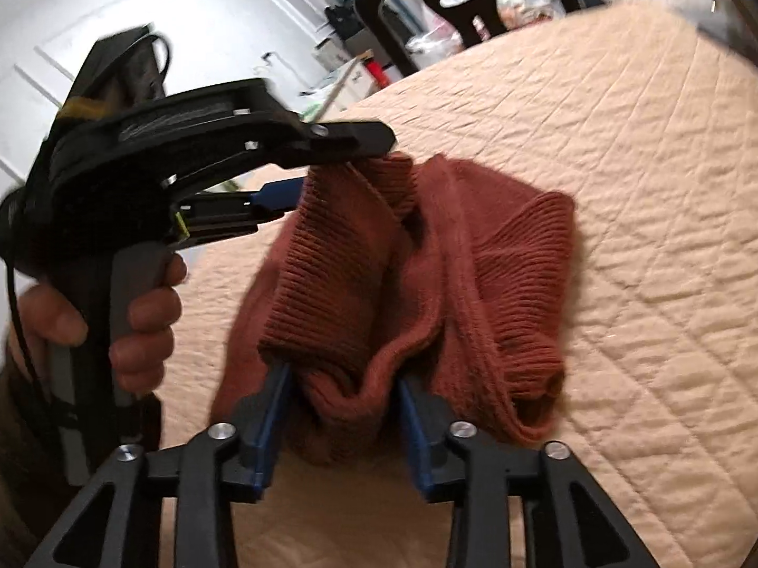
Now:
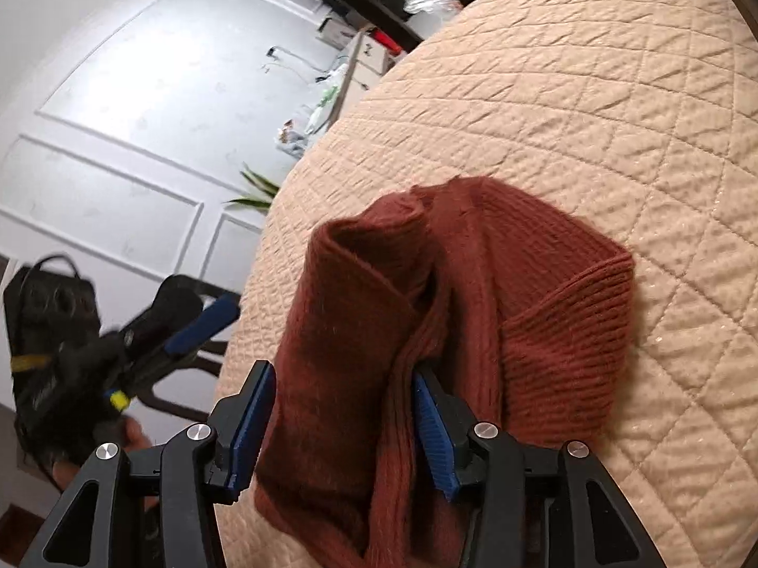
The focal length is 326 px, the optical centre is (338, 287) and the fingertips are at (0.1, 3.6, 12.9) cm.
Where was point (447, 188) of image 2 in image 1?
[432, 159]
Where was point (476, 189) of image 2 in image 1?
[455, 165]
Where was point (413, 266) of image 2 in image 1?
[403, 196]
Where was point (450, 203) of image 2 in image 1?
[434, 169]
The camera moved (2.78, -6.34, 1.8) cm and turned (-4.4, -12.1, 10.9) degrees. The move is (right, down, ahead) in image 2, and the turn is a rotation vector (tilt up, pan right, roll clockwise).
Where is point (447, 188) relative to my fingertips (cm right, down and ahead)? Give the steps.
Match in image 1: (432, 159)
Lens distortion: too large to triangulate
Depth ≈ 16.4 cm
Right of the camera ≈ 5.9 cm
Down from the camera ≈ -5.4 cm
Offset = (right, down, depth) - fingertips = (5.9, -5.4, 16.4) - (0.1, 3.6, 12.9) = (5.8, -9.0, 3.5) cm
Between the fingers? no
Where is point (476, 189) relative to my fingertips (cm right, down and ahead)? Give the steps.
Match in image 1: (455, 165)
Lens distortion: too large to triangulate
Depth ≈ 14.9 cm
Right of the camera ≈ 7.0 cm
Down from the camera ≈ -5.0 cm
Offset = (right, down, depth) - fingertips = (7.0, -5.0, 14.9) - (0.1, 3.6, 12.9) = (6.9, -8.6, 2.0) cm
Between the fingers? no
